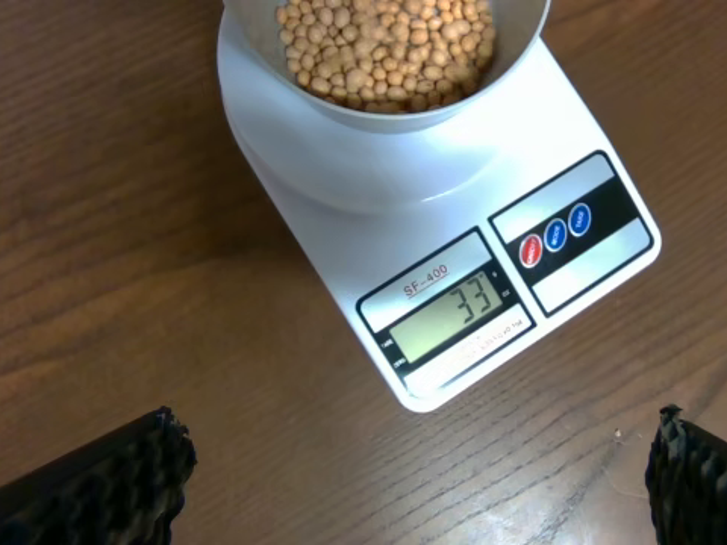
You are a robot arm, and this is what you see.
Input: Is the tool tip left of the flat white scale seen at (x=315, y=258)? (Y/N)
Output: N
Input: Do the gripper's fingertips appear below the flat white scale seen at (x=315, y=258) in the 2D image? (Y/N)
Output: Y
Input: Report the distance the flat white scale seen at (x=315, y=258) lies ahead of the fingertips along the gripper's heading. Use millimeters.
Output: approx. 129 millimeters
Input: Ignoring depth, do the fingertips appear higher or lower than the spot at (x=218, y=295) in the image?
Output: lower
